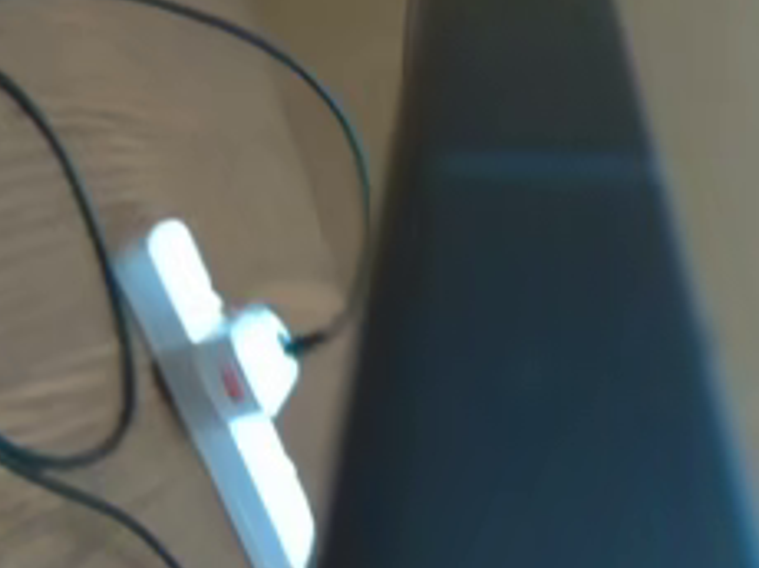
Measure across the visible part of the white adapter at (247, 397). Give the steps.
Physical size ≈ 6.3 cm
Edge pixels: (188, 427), (295, 375)
Size in pixels = √((295 − 188)² + (427 − 375)²) = 119 px
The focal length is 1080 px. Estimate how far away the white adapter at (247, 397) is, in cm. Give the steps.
Distance from the camera = focal length × physical size / size in pixels = 1080 × 6.3 / 119 = 57.2 cm
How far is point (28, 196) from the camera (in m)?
0.486
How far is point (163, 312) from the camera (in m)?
0.550
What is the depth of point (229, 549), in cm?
58.4
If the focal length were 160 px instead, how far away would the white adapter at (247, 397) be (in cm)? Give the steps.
Distance from the camera = focal length × physical size / size in pixels = 160 × 6.3 / 119 = 8.5 cm
